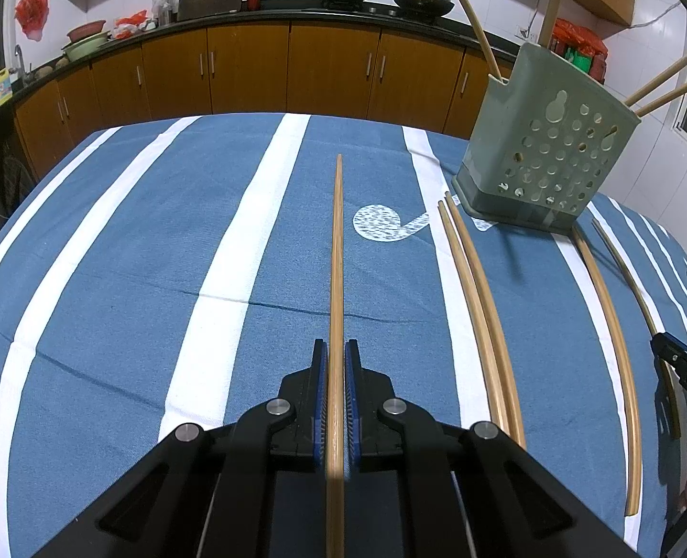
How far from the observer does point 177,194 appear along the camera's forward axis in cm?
19.0

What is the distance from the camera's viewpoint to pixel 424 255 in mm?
181

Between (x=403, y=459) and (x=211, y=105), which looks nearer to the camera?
(x=403, y=459)

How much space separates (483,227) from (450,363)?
0.124 meters

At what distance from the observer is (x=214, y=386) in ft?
0.376

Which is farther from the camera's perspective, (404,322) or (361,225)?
(361,225)

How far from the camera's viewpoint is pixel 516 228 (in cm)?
21.8

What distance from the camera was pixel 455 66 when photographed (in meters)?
0.997

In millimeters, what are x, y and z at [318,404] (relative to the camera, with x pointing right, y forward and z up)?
(-7, 79, -36)

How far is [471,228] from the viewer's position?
0.680ft

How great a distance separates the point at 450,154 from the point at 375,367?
250mm

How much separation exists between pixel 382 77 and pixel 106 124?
1.556 meters

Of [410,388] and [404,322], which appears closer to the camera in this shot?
[410,388]

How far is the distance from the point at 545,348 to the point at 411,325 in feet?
0.297

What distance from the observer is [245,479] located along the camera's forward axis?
4.9 centimetres

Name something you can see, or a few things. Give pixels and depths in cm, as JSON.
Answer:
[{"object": "green perforated holder", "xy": [547, 147], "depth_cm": 16.1}, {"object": "single chopstick", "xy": [336, 262], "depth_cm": 16.2}, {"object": "striped blue cloth", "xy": [145, 262], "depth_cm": 15.0}]

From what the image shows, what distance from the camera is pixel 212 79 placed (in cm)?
104.8

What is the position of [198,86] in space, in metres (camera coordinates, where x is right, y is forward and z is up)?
(-0.686, 1.065, 0.921)
